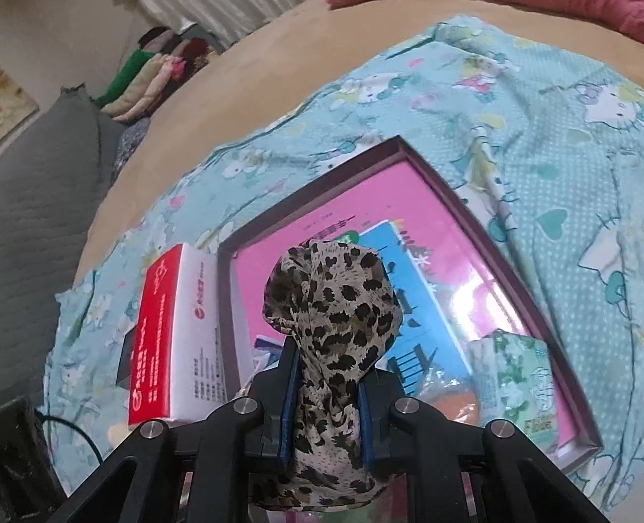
what's the gap in depth from the green tissue packet seen at (521, 374) to the box seen at (398, 144)
Tell me briefly.
Roughly 16.1 centimeters farther from the camera.
what's the gap in depth from the surface at (276, 241) to the surface at (335, 64)
Tell me briefly.
Roughly 19.5 centimeters farther from the camera.
what's the gap in depth from the bunched leopard-print cloth seen at (330, 319) to the surface at (85, 171)
Tell me briefly.
Roughly 96.4 centimeters farther from the camera.
what's the gap in depth from the surface at (376, 489) to the surface at (84, 125)
Tell me briefly.
Roughly 109.1 centimeters farther from the camera.
what's the gap in depth from the surface at (295, 195) to the surface at (116, 186)
Tell me briefly.
Roughly 67.5 centimeters farther from the camera.
